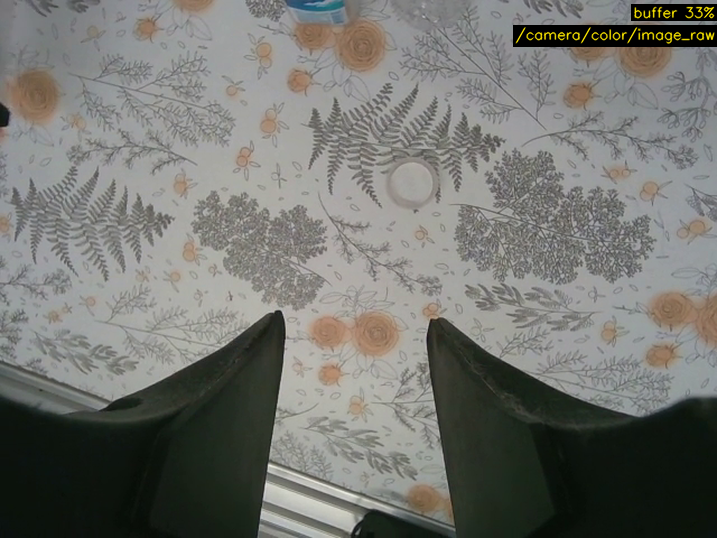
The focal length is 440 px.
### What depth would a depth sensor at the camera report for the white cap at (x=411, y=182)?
36.1 cm

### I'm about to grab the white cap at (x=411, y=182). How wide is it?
4.0 cm

